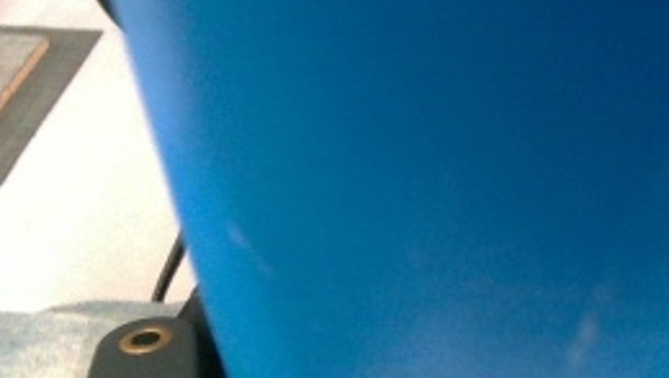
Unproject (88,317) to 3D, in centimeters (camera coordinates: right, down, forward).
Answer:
(-14.4, 7.6, 34.1)

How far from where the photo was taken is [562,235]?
1.64 inches

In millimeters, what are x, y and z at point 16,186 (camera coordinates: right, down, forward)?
(-573, -4, 1068)

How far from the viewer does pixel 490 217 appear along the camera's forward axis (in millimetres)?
41

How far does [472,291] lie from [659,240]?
0.60 inches

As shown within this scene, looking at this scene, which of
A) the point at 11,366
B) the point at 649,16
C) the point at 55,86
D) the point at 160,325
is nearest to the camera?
the point at 649,16

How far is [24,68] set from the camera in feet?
4.07

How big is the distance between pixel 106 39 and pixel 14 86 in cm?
25.3

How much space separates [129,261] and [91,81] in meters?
0.50

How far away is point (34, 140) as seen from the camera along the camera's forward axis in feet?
3.77

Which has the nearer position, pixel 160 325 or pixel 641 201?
pixel 641 201

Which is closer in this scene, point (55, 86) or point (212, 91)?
point (212, 91)

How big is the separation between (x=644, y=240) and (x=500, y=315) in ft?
0.04

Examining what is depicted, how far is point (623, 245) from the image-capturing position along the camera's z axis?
41 mm

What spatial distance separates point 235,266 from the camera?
0.05 metres

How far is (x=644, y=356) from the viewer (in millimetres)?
49

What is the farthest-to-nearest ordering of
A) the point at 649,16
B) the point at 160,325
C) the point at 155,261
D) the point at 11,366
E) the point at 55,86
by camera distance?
the point at 55,86 → the point at 155,261 → the point at 11,366 → the point at 160,325 → the point at 649,16

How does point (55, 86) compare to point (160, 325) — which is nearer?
point (160, 325)

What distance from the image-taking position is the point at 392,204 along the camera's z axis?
42 millimetres

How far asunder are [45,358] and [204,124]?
32.1 cm

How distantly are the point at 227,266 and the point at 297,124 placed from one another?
0.73 inches

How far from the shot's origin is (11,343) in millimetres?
318

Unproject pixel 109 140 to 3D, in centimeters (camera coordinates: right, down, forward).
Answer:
(-44.8, -9.8, 117.3)
